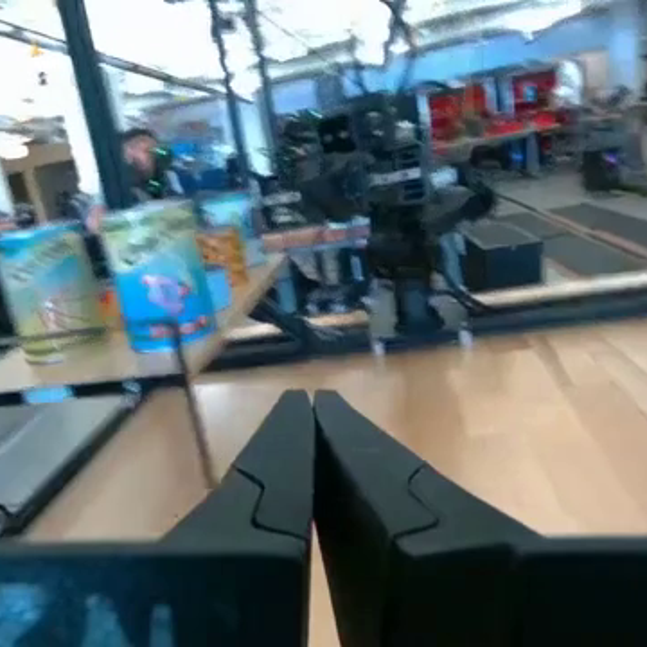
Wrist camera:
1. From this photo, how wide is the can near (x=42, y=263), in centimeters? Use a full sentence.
The breadth of the can near (x=42, y=263) is about 6.4 centimeters.
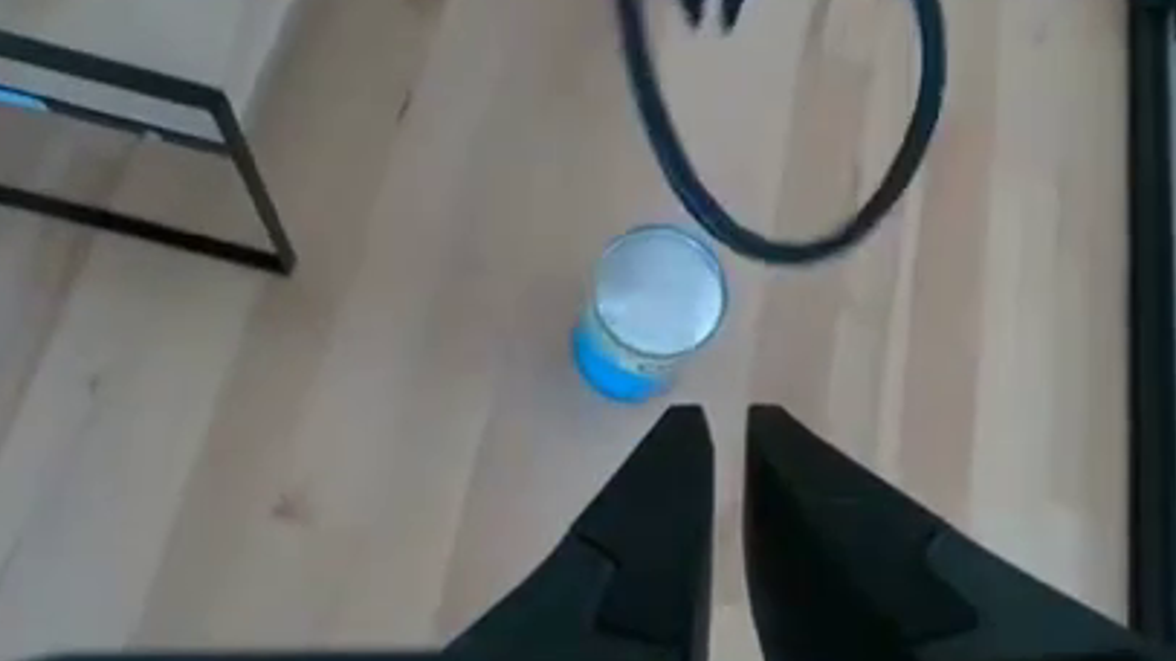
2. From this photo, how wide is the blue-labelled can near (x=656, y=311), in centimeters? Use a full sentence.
The breadth of the blue-labelled can near (x=656, y=311) is about 5.8 centimeters.
